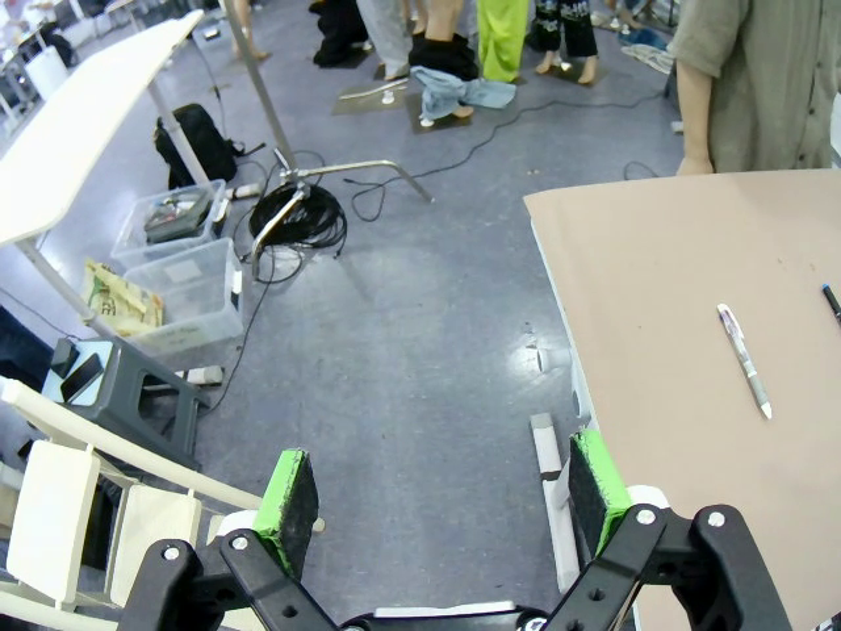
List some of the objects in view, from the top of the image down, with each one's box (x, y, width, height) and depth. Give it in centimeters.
- white table: [0, 11, 209, 326], 95.1 cm
- blue denim cloth: [618, 28, 50, 23], 251.4 cm
- blue denim cloth: [411, 66, 105, 54], 202.0 cm
- black backpack: [154, 104, 89, 85], 208.4 cm
- clear plastic bin: [110, 180, 119, 89], 183.2 cm
- black cable coil: [248, 183, 99, 72], 188.9 cm
- clear plastic bin: [125, 238, 118, 118], 180.0 cm
- yellow bag: [83, 259, 80, 78], 159.6 cm
- silver pen: [717, 304, 54, 115], 45.1 cm
- blue denim cloth: [0, 306, 53, 86], 129.1 cm
- gray step stool: [42, 338, 167, 131], 116.7 cm
- black smartphone: [60, 354, 44, 50], 110.6 cm
- white wooden chair: [0, 379, 260, 252], 68.1 cm

